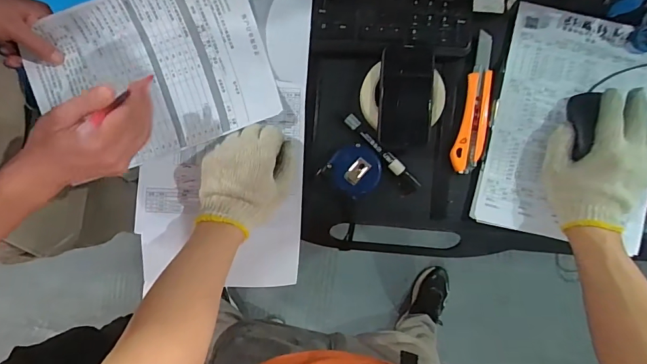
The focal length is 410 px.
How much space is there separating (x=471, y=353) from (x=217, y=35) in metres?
1.428

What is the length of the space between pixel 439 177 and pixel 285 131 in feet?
0.694

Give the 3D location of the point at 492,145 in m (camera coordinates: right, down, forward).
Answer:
(0.220, -0.048, 0.550)

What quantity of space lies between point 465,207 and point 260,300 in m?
1.024

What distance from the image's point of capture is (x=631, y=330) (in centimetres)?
42.3

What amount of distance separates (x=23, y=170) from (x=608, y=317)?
61.3 cm

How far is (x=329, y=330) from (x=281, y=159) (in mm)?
1070

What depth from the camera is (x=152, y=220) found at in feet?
1.719

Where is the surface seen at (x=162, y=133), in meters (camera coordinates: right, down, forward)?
(-0.213, -0.065, 0.522)

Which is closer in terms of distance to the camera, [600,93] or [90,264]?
[600,93]

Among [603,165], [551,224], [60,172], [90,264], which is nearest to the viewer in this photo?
[60,172]

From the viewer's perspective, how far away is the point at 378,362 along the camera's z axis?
0.583 metres

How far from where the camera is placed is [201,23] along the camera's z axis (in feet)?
1.643

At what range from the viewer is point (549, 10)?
561mm

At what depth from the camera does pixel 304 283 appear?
1.412 metres

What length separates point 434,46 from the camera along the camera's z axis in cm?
53.1

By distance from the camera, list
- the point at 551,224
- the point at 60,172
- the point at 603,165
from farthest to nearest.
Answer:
the point at 551,224 → the point at 603,165 → the point at 60,172

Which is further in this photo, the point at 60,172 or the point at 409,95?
the point at 409,95

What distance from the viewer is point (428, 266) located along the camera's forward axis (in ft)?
4.779

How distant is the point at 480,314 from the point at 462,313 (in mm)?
90

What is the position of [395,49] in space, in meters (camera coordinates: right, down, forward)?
(0.092, -0.170, 0.529)

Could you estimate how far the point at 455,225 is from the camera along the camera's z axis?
55.4 cm

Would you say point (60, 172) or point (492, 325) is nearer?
point (60, 172)
